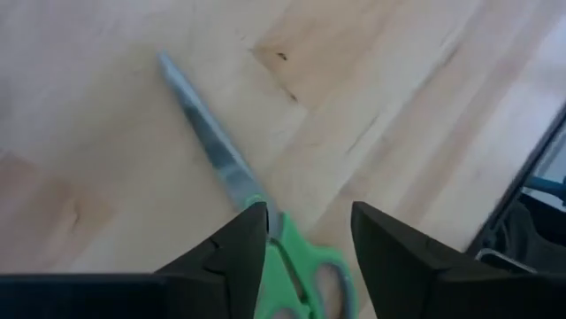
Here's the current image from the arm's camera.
For the log: distance between the spot at pixel (141, 253) and the green scissors seen at (292, 258)?
A) 0.13 metres
B) 0.05 metres
C) 0.22 metres
D) 0.08 metres
D
Along the viewing direction, how far away is the green scissors seen at (292, 258)?
A) 0.10 metres
B) 0.16 metres
B
quick q: the spot at pixel (157, 176) under 0.2 metres from the cam?
A) No
B) Yes
B
If I'm looking through this camera, how far away is the spot at pixel (148, 15)?
A) 0.19 metres
B) 0.33 metres
C) 0.11 metres
D) 0.07 metres
C
Tell me the distance between the camera and the spot at pixel (424, 249).
A) 0.07 metres
B) 0.10 metres
A
Quick one: how much further out is the spot at pixel (326, 82) than the spot at pixel (378, 223)?
A) 0.04 metres
B) 0.07 metres
B
Depth reading at the spot at pixel (231, 53)?
A) 0.13 metres
B) 0.09 metres
A
